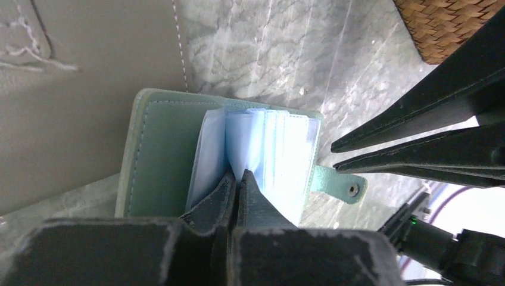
To centre the card holder located at (169, 112) in the frame, would a right or left pan of the camera help?
Options: left | right

left

Suppose the woven basket located at (442, 21) gets bumped leftward in the photo. Does that move it toward the centre?
Options: yes | no

yes

